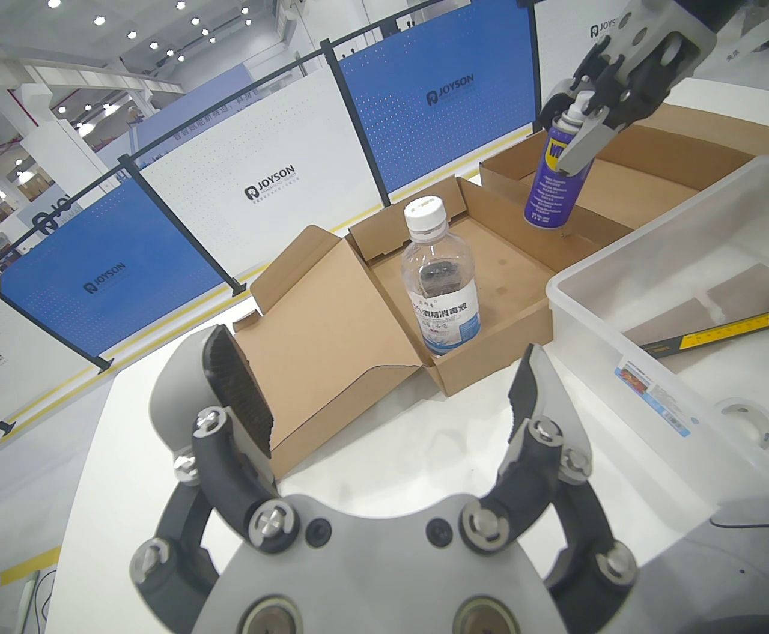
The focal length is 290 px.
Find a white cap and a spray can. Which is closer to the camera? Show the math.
White cap: pixel (425, 214), depth ≈ 21.0 cm
Spray can: pixel (554, 192), depth ≈ 25.9 cm
Depths: 21.0 < 25.9
Closer: white cap
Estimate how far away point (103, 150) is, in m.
2.407
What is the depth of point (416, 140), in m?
2.226
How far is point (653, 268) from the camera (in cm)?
27.7
